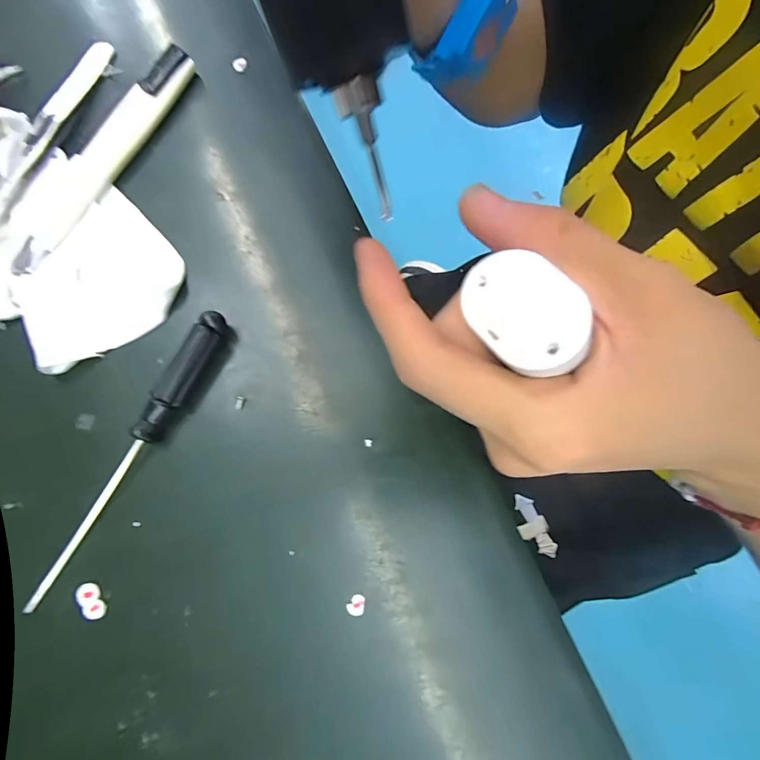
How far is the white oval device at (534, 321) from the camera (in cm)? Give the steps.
Opposite edges: (462, 313), (593, 313)
Real size across the view ≈ 3.5 cm
Apparent size = 593 − 462 = 131 px
Focal length ≈ 400 px
Depth = focal length × real size / apparent size = 400 × 3.5 / 131 = 10.7 cm
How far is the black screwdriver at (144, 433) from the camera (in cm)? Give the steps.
Opposite edges: (221, 316), (23, 614)
Real size across the view ≈ 14.7 cm
Apparent size = √((221 − 23)² + (614 − 316)²) = 358 px
Depth = focal length × real size / apparent size = 400 × 14.7 / 358 = 16.4 cm
